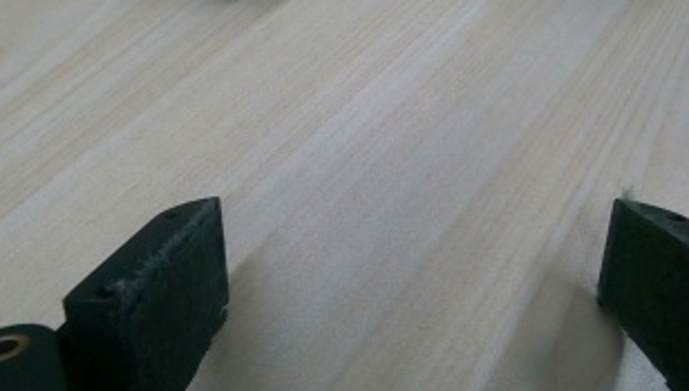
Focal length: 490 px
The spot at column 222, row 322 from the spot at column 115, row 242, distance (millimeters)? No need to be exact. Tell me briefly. Straight line: 34 mm.
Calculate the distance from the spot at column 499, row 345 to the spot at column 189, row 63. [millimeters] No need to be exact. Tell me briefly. Roughly 109 mm in a straight line.
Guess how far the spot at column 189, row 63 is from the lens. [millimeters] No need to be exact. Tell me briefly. I'd say 138 mm.
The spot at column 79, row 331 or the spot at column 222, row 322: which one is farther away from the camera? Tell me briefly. The spot at column 222, row 322 lies farther out.
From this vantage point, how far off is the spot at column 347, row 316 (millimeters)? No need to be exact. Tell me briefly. The spot at column 347, row 316 sits about 103 mm away.
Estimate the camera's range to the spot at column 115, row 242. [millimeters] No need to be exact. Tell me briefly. The camera is 114 mm from the spot at column 115, row 242.
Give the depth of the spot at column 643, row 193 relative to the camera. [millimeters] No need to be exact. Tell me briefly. Around 112 mm.
